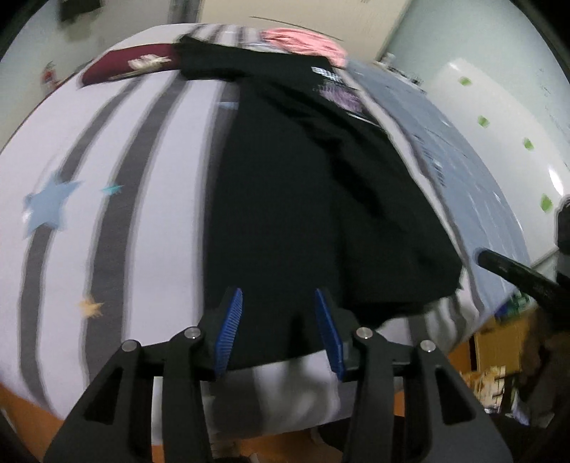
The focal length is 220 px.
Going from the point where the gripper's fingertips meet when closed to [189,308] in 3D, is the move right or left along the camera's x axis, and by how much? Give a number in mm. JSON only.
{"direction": "left", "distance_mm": 67}

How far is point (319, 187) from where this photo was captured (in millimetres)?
228

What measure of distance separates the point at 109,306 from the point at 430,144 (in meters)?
0.760

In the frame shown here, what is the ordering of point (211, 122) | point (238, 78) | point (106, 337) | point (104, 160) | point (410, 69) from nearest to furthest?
point (106, 337) → point (104, 160) → point (211, 122) → point (238, 78) → point (410, 69)

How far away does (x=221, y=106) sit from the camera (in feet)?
0.922

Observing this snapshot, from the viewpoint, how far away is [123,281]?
14.0 centimetres

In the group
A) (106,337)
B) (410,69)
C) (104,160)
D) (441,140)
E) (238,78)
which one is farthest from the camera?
(410,69)

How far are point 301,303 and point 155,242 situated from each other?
13.1 cm

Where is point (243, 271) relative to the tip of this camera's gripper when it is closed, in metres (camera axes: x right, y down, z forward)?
(-0.028, -0.004, 0.039)

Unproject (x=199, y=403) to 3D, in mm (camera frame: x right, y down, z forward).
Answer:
(-23, 49, 46)

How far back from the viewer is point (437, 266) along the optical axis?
0.185 meters

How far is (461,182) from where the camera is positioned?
464 millimetres

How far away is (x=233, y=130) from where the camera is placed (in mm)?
251

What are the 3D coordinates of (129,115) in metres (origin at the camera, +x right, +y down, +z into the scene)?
(-0.219, -0.172, 0.231)

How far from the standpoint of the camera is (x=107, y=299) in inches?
5.06

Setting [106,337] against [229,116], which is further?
[229,116]

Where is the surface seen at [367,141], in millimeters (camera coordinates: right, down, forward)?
(117, -120, 257)

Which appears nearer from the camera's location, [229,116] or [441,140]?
[229,116]

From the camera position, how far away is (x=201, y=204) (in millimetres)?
194

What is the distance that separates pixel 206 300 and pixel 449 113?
1810mm

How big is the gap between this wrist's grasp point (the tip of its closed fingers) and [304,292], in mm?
48

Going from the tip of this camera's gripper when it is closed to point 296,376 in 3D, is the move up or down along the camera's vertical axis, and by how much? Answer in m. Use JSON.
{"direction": "down", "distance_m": 0.075}

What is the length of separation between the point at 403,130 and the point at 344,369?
0.575 meters

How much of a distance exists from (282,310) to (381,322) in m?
0.103

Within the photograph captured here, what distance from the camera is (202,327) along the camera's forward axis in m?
0.079

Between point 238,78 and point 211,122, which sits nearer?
point 211,122

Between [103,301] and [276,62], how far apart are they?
22.95 inches
